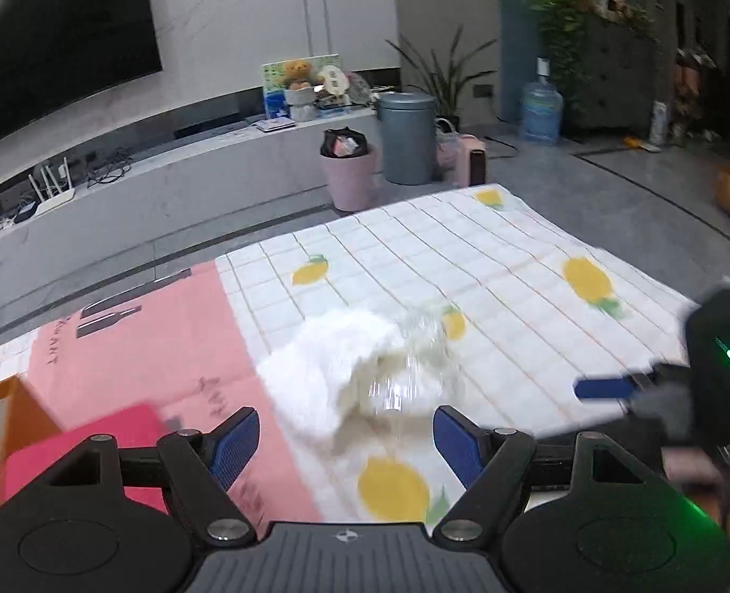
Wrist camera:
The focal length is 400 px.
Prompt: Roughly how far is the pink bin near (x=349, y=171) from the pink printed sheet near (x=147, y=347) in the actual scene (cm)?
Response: About 114.7cm

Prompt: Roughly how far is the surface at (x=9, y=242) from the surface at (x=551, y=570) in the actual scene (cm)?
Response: About 185.2cm

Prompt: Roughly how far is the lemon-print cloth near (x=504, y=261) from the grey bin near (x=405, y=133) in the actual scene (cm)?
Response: About 127.5cm

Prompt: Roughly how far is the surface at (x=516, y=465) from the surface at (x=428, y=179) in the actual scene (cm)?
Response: About 174.9cm

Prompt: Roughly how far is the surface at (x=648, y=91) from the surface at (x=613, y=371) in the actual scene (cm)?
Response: About 346.8cm

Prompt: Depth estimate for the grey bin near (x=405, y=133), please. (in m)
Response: About 1.562m

